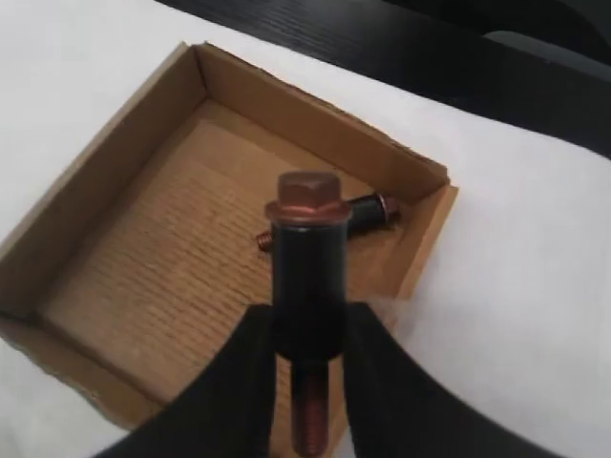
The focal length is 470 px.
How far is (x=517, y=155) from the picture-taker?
27.8cm

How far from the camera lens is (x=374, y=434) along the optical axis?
0.260ft

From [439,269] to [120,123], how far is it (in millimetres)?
175

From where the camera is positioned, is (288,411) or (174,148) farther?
(174,148)

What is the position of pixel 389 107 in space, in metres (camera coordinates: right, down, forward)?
(0.051, -0.061, 0.284)

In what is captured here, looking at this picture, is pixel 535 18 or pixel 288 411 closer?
pixel 288 411

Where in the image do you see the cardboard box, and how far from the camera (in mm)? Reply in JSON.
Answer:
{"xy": [315, 125], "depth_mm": 243}

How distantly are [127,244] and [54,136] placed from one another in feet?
0.254

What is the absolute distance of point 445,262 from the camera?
25.0 centimetres

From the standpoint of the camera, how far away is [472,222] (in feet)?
0.851

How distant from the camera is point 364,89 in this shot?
0.943 ft

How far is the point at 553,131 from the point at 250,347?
267 mm

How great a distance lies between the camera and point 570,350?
0.238m

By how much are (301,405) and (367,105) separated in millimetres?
204

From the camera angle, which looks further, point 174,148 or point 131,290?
point 174,148

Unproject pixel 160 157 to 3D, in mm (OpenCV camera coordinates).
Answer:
(-79, -27, 256)

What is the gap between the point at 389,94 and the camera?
287 mm

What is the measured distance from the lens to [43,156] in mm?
253
